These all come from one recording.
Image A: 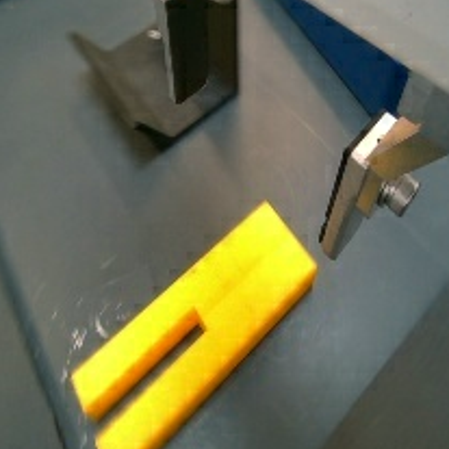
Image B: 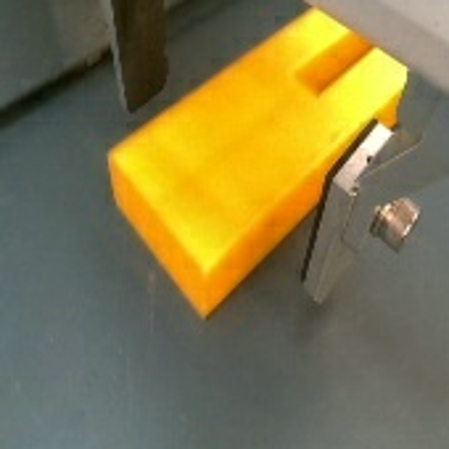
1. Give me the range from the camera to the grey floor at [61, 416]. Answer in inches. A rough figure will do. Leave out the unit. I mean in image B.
5
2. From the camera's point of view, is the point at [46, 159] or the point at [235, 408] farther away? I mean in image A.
point at [46, 159]
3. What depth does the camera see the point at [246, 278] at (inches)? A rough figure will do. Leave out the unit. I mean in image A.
9
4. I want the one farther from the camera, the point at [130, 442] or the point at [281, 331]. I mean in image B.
point at [281, 331]
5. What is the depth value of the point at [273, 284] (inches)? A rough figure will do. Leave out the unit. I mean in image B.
6
